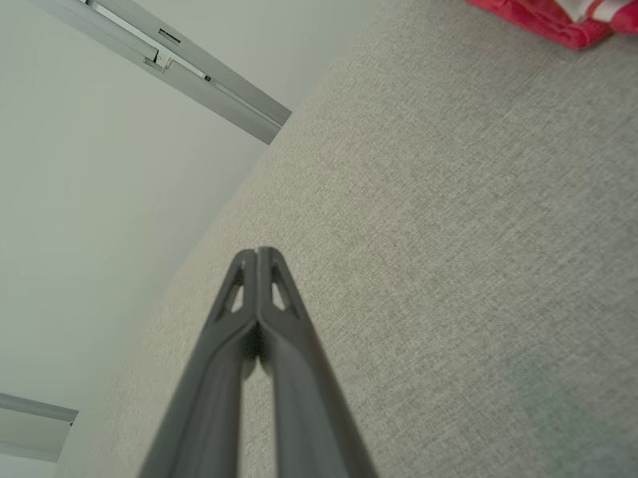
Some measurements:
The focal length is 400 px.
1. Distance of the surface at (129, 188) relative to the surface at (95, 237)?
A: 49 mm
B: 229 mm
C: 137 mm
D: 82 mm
C
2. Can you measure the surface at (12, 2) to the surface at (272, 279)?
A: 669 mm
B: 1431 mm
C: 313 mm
A
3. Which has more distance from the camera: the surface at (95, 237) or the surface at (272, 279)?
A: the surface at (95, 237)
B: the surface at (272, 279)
A
